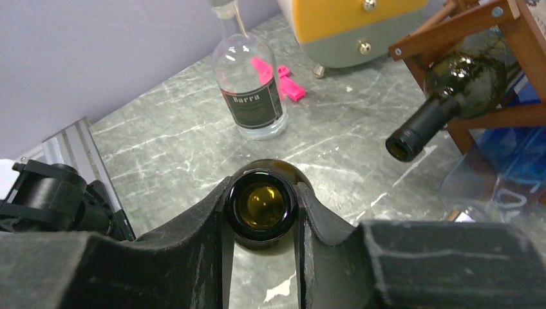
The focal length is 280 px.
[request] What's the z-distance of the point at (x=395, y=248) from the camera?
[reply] Approx. 3.3 cm
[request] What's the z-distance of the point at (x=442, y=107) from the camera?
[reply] Approx. 26.0 cm
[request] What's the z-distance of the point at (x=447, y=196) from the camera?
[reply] Approx. 30.0 cm
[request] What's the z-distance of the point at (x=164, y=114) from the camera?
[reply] Approx. 56.3 cm
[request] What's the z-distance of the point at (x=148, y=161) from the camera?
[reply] Approx. 49.8 cm
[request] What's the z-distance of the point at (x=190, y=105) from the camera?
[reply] Approx. 56.5 cm
